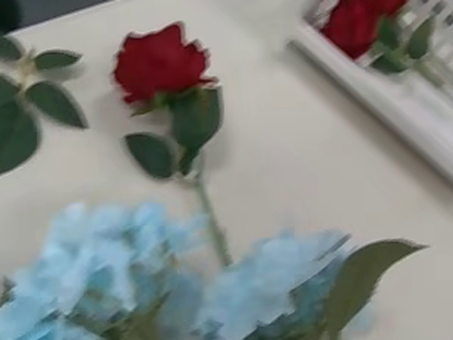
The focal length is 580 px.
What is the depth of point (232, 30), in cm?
69.5
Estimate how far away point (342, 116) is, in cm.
69.8
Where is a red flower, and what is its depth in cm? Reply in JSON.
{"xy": [144, 68], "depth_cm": 50.9}
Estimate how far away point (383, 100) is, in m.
0.693
